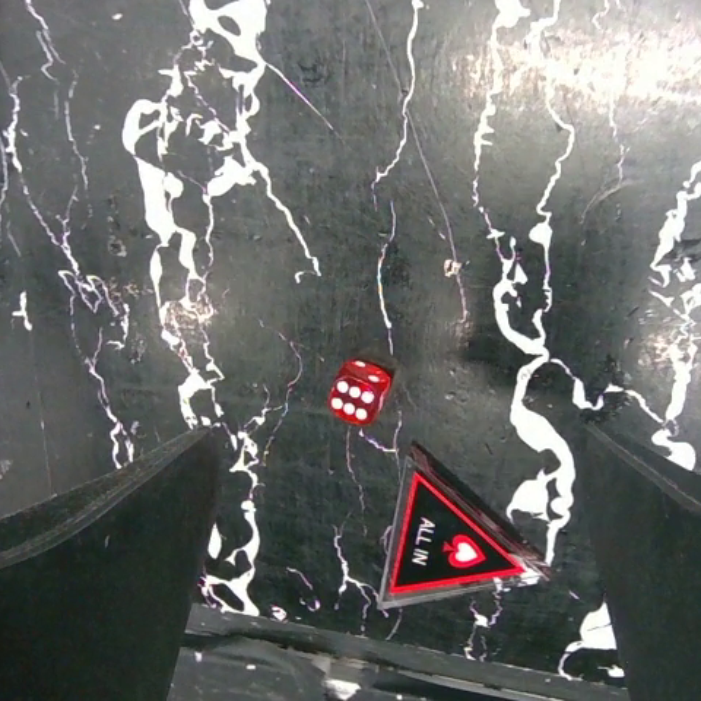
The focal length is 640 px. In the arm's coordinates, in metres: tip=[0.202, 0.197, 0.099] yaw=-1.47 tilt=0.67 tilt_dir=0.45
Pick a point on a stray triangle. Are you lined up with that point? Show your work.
Stray triangle: at (459, 551)
Going straight down, the gripper lands at: (443, 349)
Offset right in the image ≈ 0.008 m
Offset up in the image ≈ -0.078 m
Image right, in the arm's axes = (cos(yaw), sin(yaw)) = (cos(-1.47), sin(-1.47)) = (0.101, -0.995)
Image up, in the arm's axes = (-sin(yaw), cos(yaw)) = (0.995, 0.101)
Move = offset right · image right + offset up · image up = 0.008 · (0.101, -0.995) + (-0.078) · (0.995, 0.101) = (-0.077, -0.016) m
New position = tip + move = (0.202, 0.197) + (-0.077, -0.016) = (0.125, 0.181) m
Length of the move = √((-0.077)² + (-0.016)²) = 0.079 m
Lined up (within 0.02 m)? 0.079 ≥ 0.02, so no
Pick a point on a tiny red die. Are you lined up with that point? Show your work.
Tiny red die: at (365, 380)
Going straight down, the gripper lands at: (443, 349)
Offset right in the image ≈ -0.024 m
Offset up in the image ≈ -0.010 m
Image right, in the arm's axes = (cos(yaw), sin(yaw)) = (cos(-1.47), sin(-1.47)) = (0.101, -0.995)
Image up, in the arm's axes = (-sin(yaw), cos(yaw)) = (0.995, 0.101)
Move = offset right · image right + offset up · image up = -0.024 · (0.101, -0.995) + (-0.010) · (0.995, 0.101) = (-0.012, 0.023) m
New position = tip + move = (0.202, 0.197) + (-0.012, 0.023) = (0.190, 0.220) m
Length of the move = √((-0.012)² + 0.023²) = 0.026 m
Lined up (within 0.02 m)? 0.026 ≥ 0.02, so no
